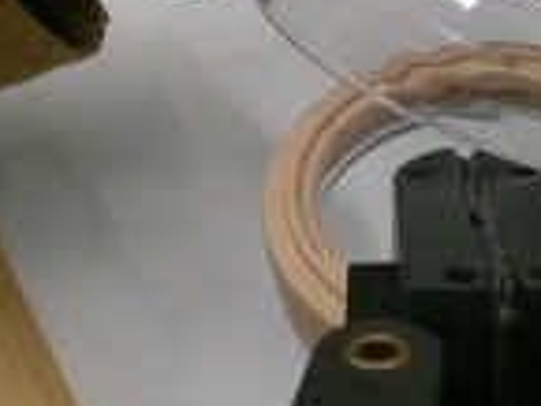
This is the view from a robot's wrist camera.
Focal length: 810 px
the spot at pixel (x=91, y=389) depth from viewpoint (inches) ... 9.3
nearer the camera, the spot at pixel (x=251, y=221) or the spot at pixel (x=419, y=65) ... spot at pixel (x=419, y=65)
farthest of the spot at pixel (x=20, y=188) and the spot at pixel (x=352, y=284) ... spot at pixel (x=20, y=188)
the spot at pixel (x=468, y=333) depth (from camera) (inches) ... 3.0
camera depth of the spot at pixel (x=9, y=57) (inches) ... 9.1
